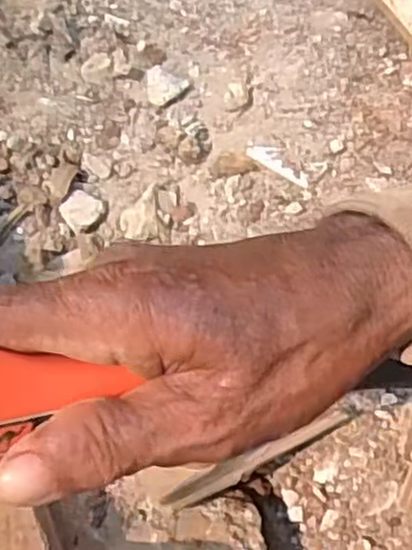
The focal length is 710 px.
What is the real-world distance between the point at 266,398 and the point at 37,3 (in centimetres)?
57.8

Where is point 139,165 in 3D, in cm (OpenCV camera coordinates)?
(-5.7, -9.4, 60.6)

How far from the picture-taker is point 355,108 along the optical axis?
612 mm

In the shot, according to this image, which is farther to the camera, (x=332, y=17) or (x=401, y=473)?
(x=332, y=17)

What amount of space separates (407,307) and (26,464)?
0.122 m

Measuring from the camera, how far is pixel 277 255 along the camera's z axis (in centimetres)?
22.0

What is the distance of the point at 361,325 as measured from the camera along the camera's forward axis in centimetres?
21.3

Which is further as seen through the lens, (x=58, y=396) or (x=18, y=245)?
(x=18, y=245)

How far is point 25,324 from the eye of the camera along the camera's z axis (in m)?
0.199

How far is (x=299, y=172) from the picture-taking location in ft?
1.914

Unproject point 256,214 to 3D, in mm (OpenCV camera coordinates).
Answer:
(40, -48, 566)

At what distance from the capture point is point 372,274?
0.219 m

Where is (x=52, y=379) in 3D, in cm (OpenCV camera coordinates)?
(-4.5, 3.0, 20.7)

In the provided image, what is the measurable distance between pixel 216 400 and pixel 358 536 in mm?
340

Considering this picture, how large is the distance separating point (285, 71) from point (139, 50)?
0.450 ft

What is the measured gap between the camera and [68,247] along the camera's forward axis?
0.579 m

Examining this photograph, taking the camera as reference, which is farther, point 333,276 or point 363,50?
point 363,50

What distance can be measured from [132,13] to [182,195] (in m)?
0.207

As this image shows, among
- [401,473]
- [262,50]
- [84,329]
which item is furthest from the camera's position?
[262,50]

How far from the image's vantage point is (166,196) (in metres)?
0.580

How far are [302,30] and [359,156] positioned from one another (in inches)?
5.09

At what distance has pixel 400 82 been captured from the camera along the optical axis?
2.033 ft

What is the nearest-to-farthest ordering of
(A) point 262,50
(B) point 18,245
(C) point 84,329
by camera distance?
(C) point 84,329
(B) point 18,245
(A) point 262,50
